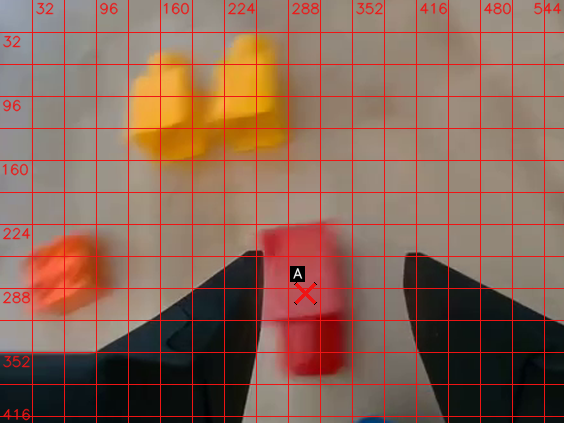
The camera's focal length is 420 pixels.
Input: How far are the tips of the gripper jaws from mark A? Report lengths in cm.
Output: approx. 5.2 centimetres
